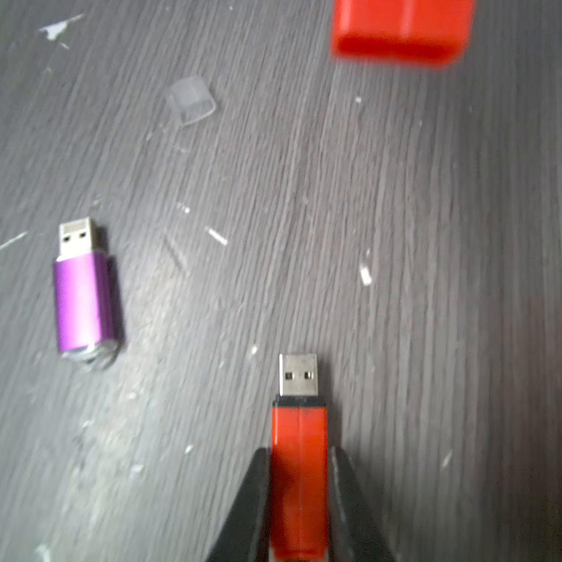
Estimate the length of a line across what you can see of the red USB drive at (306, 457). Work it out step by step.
True size: about 1.6 cm
Opposite edges: (271, 457), (327, 457)
Size in the image = 327 - 271 = 56 px
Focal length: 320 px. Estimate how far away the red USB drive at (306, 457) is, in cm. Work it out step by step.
Depth = focal length * true size / size in the image = 320 * 1.6 / 56 = 9.1 cm
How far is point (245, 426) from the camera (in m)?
0.103
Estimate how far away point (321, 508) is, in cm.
8.8
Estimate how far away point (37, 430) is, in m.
0.105
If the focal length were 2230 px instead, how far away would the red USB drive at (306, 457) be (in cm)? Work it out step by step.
Depth = focal length * true size / size in the image = 2230 * 1.6 / 56 = 63.7 cm
